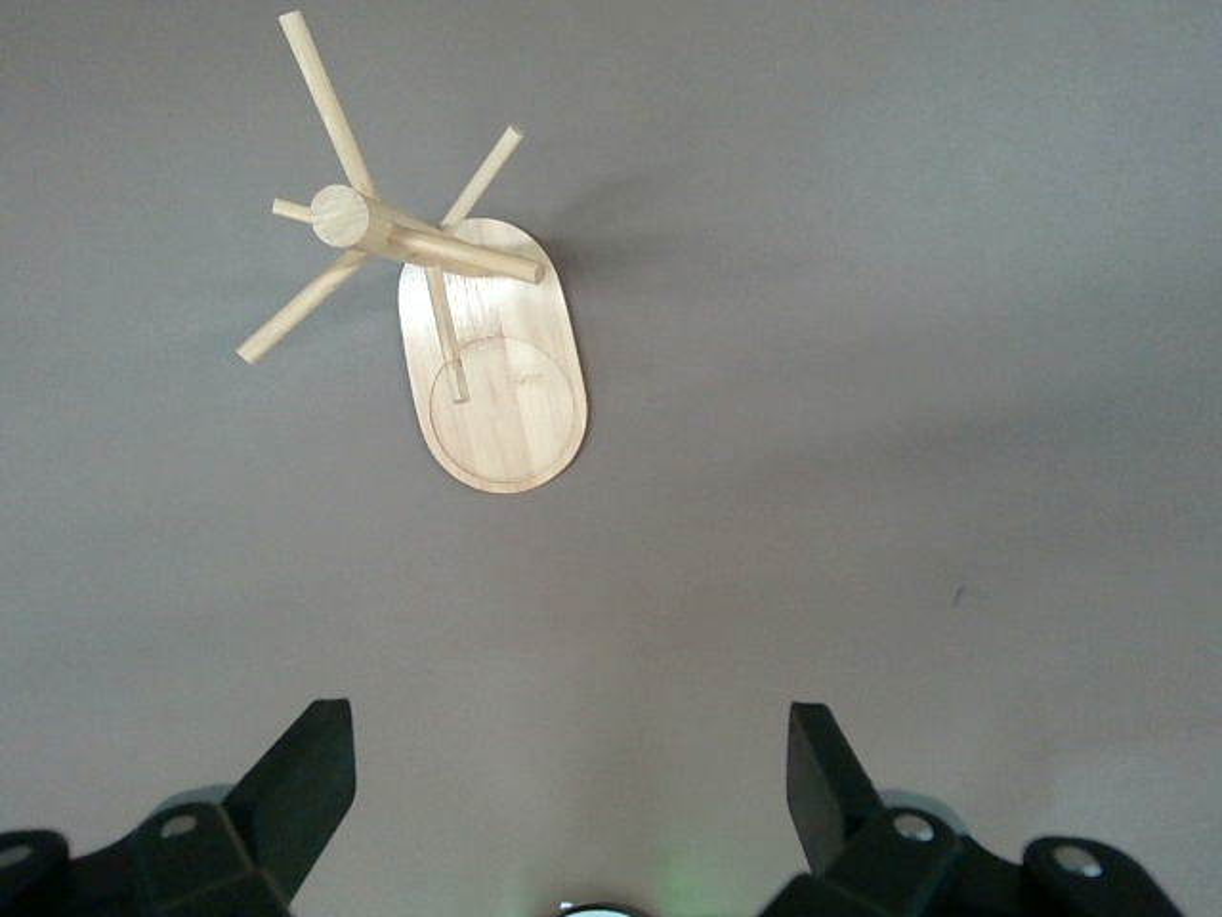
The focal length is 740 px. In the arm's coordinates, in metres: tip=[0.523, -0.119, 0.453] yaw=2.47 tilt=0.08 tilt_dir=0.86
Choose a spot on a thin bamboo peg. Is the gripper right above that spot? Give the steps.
Thin bamboo peg: pixel (302, 46)
Going straight down, the gripper lands at: (606, 451)
Offset right in the picture ≈ -0.119 m
Offset up in the picture ≈ 0.214 m
Picture right, in the arm's axes = (cos(yaw), sin(yaw)) = (cos(2.47), sin(2.47)) = (-0.783, 0.622)
Picture up, in the arm's axes = (-sin(yaw), cos(yaw)) = (-0.622, -0.783)
Move = offset right · picture right + offset up · picture up = -0.119 · (-0.783, 0.622) + 0.214 · (-0.622, -0.783) = (-0.040, -0.242) m
New position = tip + move = (0.523, -0.119) + (-0.040, -0.242) = (0.483, -0.361) m
Distance to move = √((-0.040)² + (-0.242)²) = 0.245 m
Lined up (within 0.02 m)? 0.245 ≥ 0.02, so no
